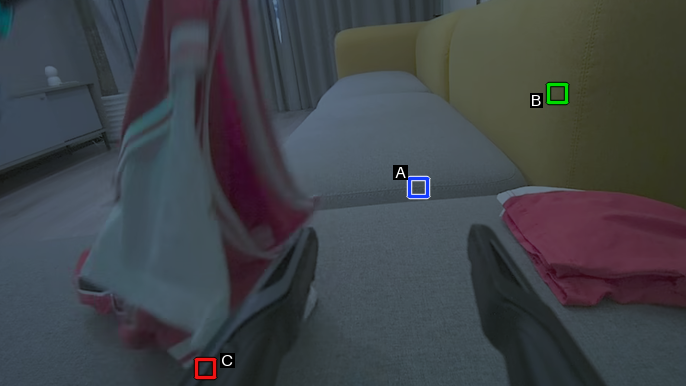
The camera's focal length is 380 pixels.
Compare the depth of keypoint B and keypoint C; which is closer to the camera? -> keypoint C
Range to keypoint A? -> ~639 mm
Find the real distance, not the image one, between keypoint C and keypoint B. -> ~660 mm
